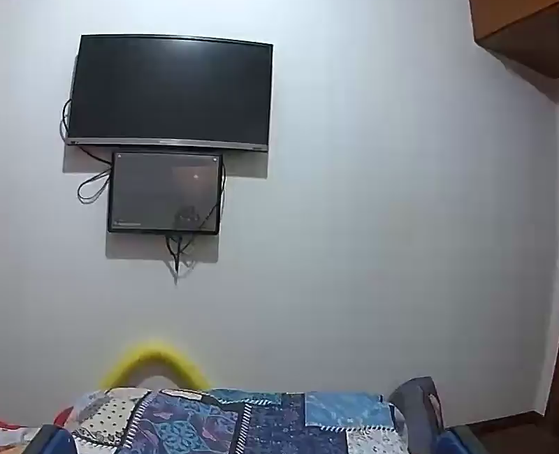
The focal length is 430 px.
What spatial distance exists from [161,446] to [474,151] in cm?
185.3

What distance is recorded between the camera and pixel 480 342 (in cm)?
190.0

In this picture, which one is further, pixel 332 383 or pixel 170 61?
pixel 332 383

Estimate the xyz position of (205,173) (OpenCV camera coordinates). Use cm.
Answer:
(-25.5, -19.2, 149.2)

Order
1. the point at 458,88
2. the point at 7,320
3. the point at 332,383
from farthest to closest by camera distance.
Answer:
the point at 458,88, the point at 332,383, the point at 7,320

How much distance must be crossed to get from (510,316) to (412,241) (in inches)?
29.33

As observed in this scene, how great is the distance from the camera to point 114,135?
141.7 centimetres

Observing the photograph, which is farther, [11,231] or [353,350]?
[353,350]

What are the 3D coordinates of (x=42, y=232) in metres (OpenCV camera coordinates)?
(-0.862, -0.011, 1.406)

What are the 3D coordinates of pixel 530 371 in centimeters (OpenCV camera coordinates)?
(142.5, 74.0, 201.9)

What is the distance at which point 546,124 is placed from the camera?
2.066 m

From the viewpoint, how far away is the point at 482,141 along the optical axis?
1915 millimetres

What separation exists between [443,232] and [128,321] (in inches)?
54.13

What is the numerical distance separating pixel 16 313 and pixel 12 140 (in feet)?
2.153

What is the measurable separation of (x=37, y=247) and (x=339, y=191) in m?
1.179

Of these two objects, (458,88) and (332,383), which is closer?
(332,383)

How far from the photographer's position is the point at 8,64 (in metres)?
1.375

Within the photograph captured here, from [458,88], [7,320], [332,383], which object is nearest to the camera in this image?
[7,320]

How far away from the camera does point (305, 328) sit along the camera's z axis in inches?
65.23

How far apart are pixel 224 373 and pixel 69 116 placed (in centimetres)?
112.8

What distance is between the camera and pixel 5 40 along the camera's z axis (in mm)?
1370

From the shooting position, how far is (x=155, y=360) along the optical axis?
58.30 inches

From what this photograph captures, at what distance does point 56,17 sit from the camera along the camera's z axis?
142.5 cm
